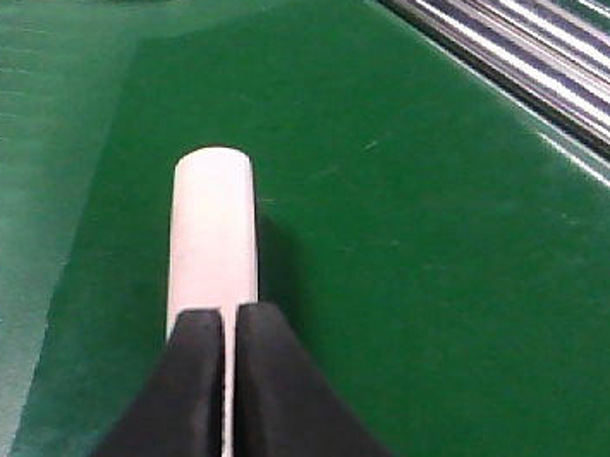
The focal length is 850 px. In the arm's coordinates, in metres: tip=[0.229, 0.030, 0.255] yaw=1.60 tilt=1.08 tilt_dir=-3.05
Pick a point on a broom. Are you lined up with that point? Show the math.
Broom: pixel (213, 227)
Spot straight below the gripper: below the picture
Offset right in the picture ≈ -0.021 m
Offset up in the picture ≈ 0.165 m
Picture right, in the arm's axes = (cos(yaw), sin(yaw)) = (cos(1.60), sin(1.60)) = (-0.029, 1.000)
Picture up, in the arm's axes = (-sin(yaw), cos(yaw)) = (-1.000, -0.029)
Move = offset right × picture right + offset up × picture up = -0.021 × (-0.029, 1.000) + 0.165 × (-1.000, -0.029) = (-0.164, -0.026) m
New position = tip + move = (0.229, 0.030) + (-0.164, -0.026) = (0.065, 0.004) m
Distance to move = √((-0.164)² + (-0.026)²) = 0.166 m
Lined up (within 0.02 m)? 0.166 ≥ 0.02, so no
